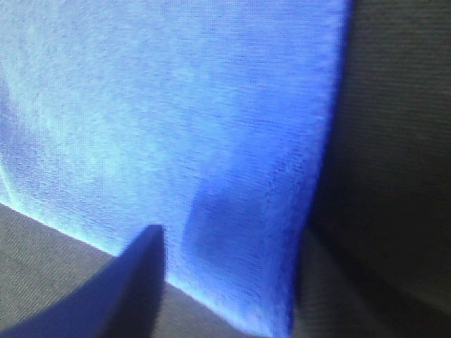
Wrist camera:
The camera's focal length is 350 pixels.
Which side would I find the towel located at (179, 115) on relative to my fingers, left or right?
left
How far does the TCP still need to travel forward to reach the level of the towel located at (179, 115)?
26 mm
